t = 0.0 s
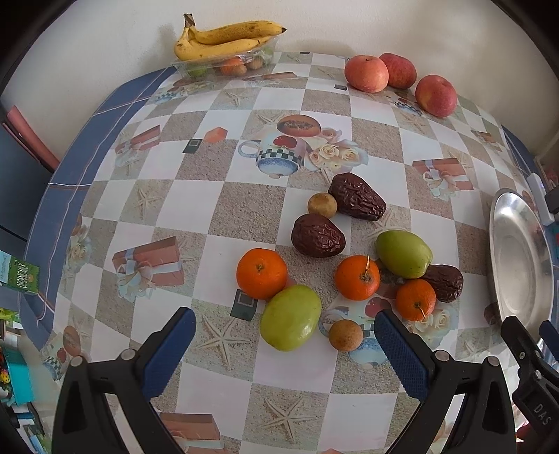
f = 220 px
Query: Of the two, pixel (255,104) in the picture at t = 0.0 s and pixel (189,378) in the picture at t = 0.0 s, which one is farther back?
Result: pixel (255,104) in the picture at t = 0.0 s
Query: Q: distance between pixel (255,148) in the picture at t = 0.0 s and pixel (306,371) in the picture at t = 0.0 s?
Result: 23 cm
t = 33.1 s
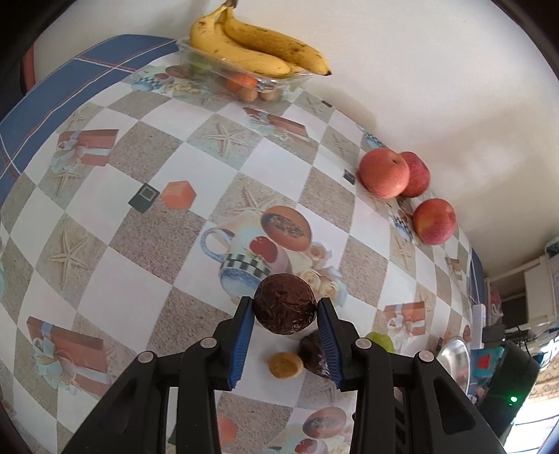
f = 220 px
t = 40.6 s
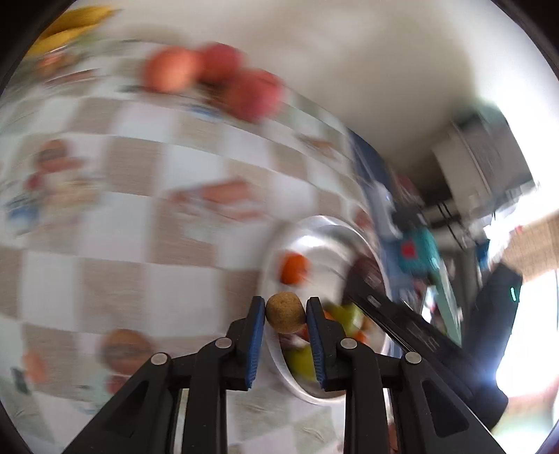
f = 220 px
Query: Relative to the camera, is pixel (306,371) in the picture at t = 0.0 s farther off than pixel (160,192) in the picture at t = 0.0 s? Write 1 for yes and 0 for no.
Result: 0
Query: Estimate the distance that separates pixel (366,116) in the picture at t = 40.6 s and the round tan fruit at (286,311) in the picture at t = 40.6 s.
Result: 55 cm
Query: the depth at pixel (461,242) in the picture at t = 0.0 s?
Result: 18 cm
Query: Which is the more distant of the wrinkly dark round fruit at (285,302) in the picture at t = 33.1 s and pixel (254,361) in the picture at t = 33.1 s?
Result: pixel (254,361) in the picture at t = 33.1 s
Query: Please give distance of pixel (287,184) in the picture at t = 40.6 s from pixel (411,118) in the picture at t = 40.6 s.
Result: 48 cm
